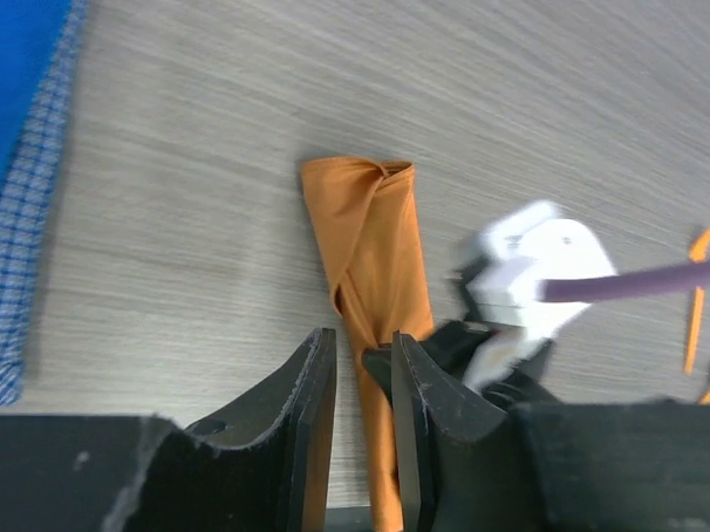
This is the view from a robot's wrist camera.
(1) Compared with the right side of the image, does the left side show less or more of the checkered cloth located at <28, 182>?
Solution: More.
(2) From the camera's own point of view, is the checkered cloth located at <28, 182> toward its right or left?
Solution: Left.
